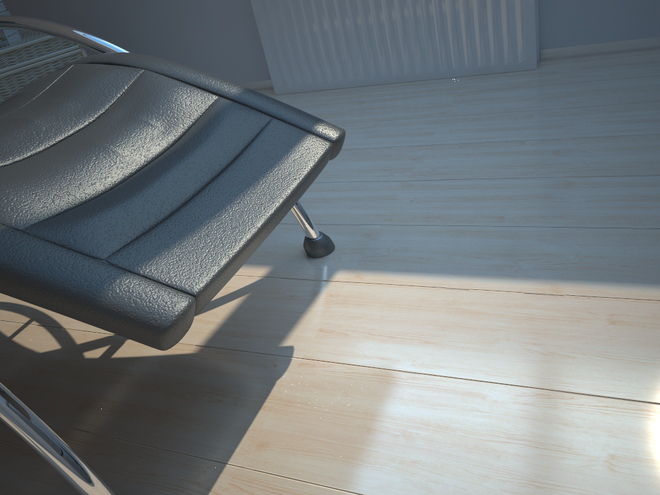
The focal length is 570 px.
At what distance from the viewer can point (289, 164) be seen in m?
1.01

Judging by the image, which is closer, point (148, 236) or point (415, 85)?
point (148, 236)

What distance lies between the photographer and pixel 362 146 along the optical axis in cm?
197

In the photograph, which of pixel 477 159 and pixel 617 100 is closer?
pixel 477 159

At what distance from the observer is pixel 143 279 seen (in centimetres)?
73

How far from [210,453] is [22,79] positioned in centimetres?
205

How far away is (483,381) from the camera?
957 millimetres

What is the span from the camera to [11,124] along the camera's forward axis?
102cm

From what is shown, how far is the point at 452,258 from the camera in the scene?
50.4 inches

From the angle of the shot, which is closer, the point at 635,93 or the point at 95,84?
the point at 95,84

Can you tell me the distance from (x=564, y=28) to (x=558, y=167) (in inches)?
40.2

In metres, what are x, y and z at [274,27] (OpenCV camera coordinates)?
(-0.25, -0.99, 2.58)

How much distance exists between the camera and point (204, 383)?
3.62 ft

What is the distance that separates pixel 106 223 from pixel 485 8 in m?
1.90

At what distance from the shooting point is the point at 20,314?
1.48 meters

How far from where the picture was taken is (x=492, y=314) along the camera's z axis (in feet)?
3.59

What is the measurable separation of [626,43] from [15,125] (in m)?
2.15

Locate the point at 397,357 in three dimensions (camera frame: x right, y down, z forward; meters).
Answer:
(0.12, 0.20, 1.05)

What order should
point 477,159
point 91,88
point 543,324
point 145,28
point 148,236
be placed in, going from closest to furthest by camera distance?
point 148,236 < point 543,324 < point 91,88 < point 477,159 < point 145,28

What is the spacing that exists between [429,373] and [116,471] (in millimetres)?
558

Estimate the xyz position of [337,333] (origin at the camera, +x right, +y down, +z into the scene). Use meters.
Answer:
(0.01, 0.17, 1.15)

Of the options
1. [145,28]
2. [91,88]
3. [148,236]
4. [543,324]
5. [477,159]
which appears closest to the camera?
[148,236]

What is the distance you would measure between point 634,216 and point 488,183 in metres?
0.39
